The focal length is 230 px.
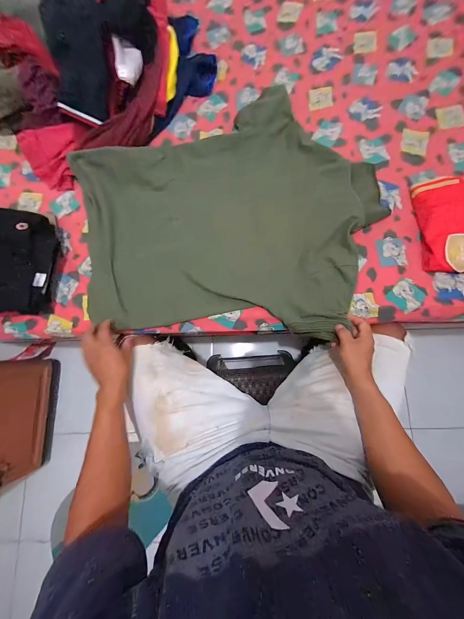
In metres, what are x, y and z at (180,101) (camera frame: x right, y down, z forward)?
(-0.141, -0.565, 0.635)

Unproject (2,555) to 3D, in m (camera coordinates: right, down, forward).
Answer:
(-0.874, 0.937, 0.892)

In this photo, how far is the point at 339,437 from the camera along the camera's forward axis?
0.428 metres

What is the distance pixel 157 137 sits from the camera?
625 mm

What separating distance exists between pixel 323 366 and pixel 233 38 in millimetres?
910

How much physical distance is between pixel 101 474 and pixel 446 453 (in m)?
1.264

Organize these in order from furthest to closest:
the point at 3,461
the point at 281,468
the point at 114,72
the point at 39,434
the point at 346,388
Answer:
the point at 39,434
the point at 3,461
the point at 114,72
the point at 346,388
the point at 281,468

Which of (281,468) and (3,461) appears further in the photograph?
(3,461)

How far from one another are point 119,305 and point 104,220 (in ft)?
0.719

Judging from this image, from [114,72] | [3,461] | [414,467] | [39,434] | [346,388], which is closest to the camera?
[414,467]

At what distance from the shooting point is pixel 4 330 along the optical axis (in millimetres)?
566

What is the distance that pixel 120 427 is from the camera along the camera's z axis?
431 millimetres

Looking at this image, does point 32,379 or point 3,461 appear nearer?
point 3,461

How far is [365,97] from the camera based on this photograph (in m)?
0.597

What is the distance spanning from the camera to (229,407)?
483 millimetres

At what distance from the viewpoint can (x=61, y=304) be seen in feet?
1.848

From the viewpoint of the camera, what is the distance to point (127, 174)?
0.580m

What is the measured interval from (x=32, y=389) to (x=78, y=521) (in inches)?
30.46

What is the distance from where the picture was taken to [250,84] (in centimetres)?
63.7

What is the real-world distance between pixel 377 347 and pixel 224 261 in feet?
1.356

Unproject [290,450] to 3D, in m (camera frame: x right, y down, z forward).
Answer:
(0.093, 0.225, 0.373)

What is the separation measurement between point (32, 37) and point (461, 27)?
3.351ft

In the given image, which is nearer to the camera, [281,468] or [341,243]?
[281,468]
